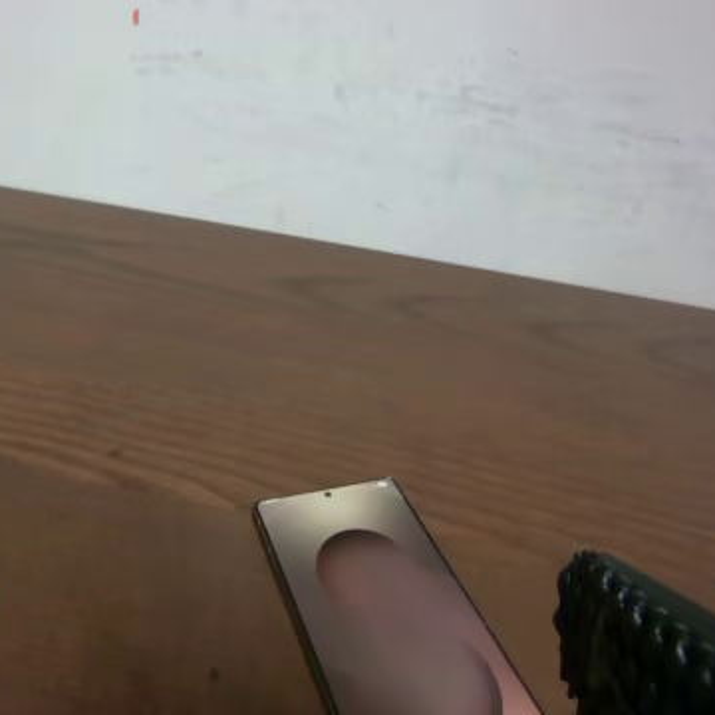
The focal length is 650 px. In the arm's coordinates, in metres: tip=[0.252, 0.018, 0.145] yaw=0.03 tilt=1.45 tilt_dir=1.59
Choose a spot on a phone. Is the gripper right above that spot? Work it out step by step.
Phone: at (406, 656)
Where the gripper would land: below the picture
Error right in the picture ≈ 0.074 m
Error up in the picture ≈ 0.087 m
Picture right, in the arm's axes = (cos(yaw), sin(yaw)) = (cos(0.03), sin(0.03)) = (1.000, 0.030)
Picture up, in the arm's axes = (-sin(yaw), cos(yaw)) = (-0.030, 1.000)
Move = error right × picture right + error up × picture up = 0.074 × (1.000, 0.030) + 0.087 × (-0.030, 1.000) = (0.071, 0.089) m
New position = tip + move = (0.252, 0.018) + (0.071, 0.089) = (0.323, 0.107) m
Distance to move = √(0.071² + 0.089²) = 0.114 m
Lined up (within 0.02 m)? 0.114 ≥ 0.02, so no
